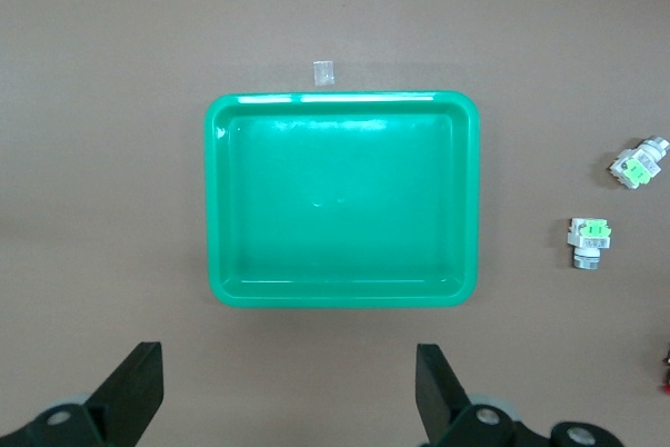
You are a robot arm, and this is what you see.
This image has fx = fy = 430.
the green tray at (x=342, y=194) depth from viewpoint: 0.561 m
the green tray at (x=342, y=194) left/right of gripper: right
Image vertical correction to aim the gripper at the green tray at (x=342, y=194): up
